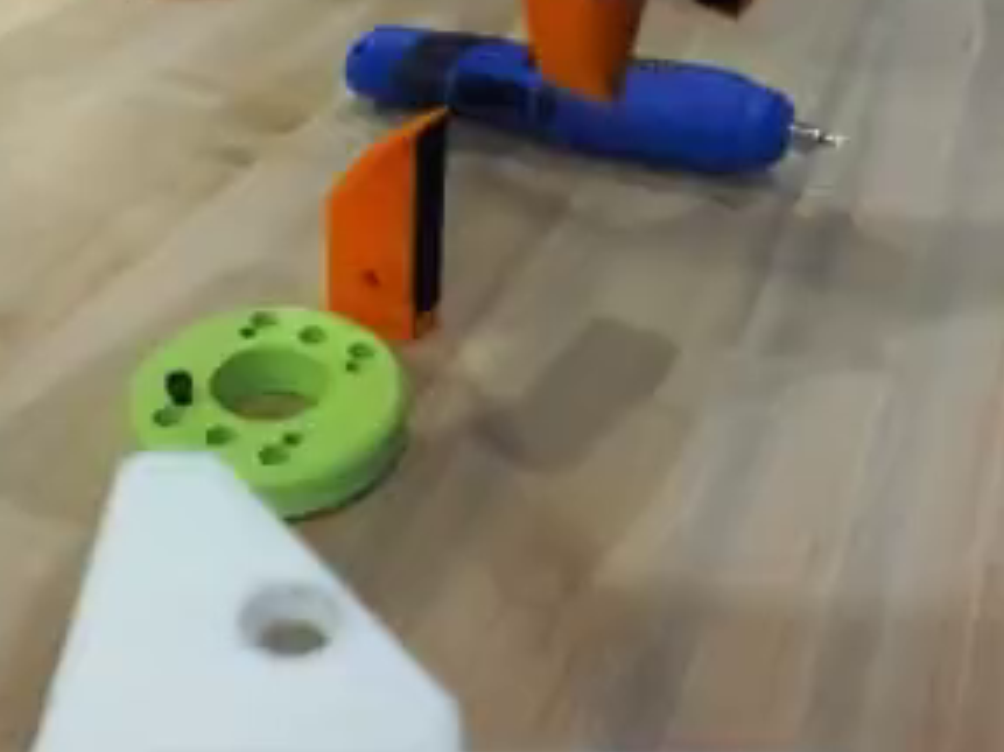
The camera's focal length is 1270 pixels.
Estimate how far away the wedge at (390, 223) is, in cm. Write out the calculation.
Actual size ≈ 4.1 cm
Edges: (326, 221), (441, 226)
Apparent size = √((441 − 326)² + (226 − 221)²) = 115 px
Distance from the camera = focal length × actual size / apparent size = 1270 × 4.1 / 115 = 45.3 cm
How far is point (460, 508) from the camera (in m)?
0.397
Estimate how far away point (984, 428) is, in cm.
43.8
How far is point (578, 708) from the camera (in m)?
0.340
